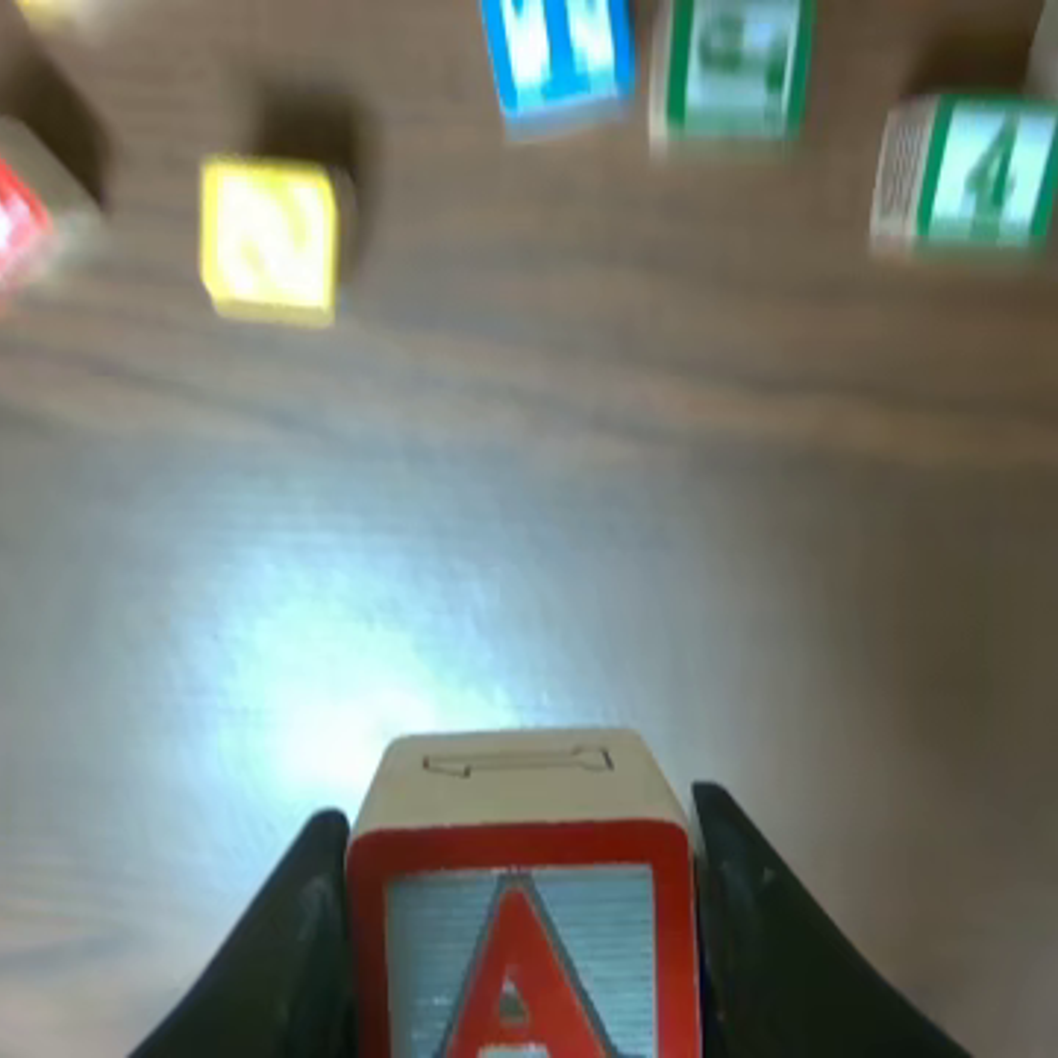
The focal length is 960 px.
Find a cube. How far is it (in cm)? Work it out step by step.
Position in the image: (974, 148)
Opposite edges: (965, 248), (972, 99)
Size in the image = sqrt((972 - 965)^2 + (248 - 99)^2) = 149 px
True size: about 3.2 cm
Distance from the camera = focal length * true size / size in the image = 960 * 3.2 / 149 = 20.6 cm
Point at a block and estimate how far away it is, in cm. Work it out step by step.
Position in the image: (515, 868)
Opposite edges: (351, 903), (692, 891)
Size in the image = sqrt((692 - 351)^2 + (903 - 891)^2) = 341 px
True size: about 2.8 cm
Distance from the camera = focal length * true size / size in the image = 960 * 2.8 / 341 = 7.9 cm
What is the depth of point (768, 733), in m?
0.296
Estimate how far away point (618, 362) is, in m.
0.259
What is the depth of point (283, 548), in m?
0.280
